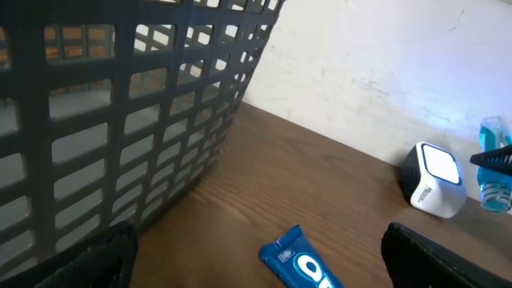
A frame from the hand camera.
The up/down move of the end effector in its own frame that lines it up with the blue Oreo pack is 15.3cm down.
From the hand's current position, the blue Oreo pack is to the right.
